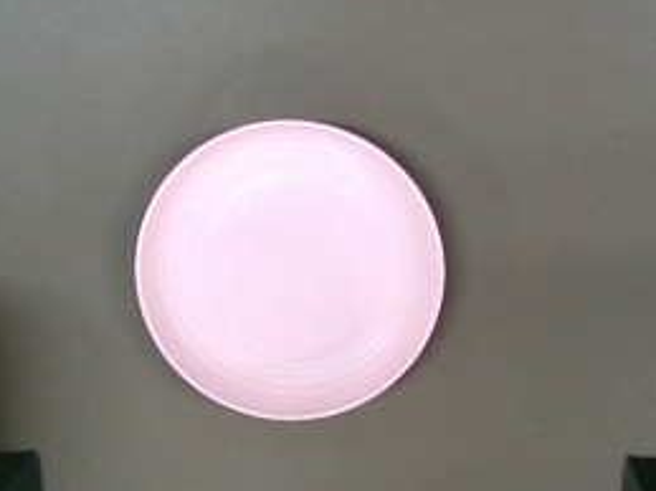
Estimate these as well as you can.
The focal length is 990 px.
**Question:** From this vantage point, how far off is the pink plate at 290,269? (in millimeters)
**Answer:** 663

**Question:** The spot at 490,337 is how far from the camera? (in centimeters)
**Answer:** 66.8

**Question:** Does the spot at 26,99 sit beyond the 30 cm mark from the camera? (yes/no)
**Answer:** Yes

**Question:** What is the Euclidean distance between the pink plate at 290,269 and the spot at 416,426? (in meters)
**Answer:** 0.139

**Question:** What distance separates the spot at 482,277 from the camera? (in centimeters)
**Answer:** 66.0

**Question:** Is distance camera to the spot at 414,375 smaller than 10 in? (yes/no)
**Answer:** No

